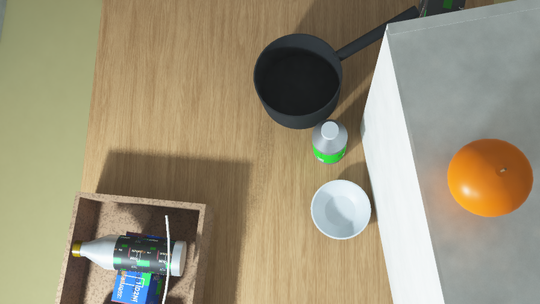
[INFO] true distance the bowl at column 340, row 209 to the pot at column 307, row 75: 0.289 m
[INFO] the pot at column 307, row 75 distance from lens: 1.017 m
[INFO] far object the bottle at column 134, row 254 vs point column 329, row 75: Point column 329, row 75
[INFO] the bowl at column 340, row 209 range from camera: 0.949 m
